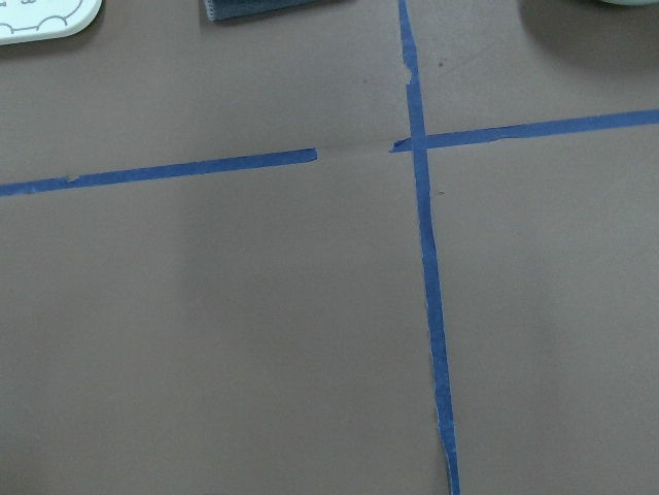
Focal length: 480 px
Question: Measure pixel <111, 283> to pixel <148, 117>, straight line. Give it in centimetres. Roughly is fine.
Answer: roughly 13 cm

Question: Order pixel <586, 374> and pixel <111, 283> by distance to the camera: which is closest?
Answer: pixel <586, 374>

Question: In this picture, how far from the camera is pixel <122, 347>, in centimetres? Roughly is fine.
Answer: roughly 33 cm

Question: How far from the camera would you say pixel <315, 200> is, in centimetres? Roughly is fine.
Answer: roughly 33 cm

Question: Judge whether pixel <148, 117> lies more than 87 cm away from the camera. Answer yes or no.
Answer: no

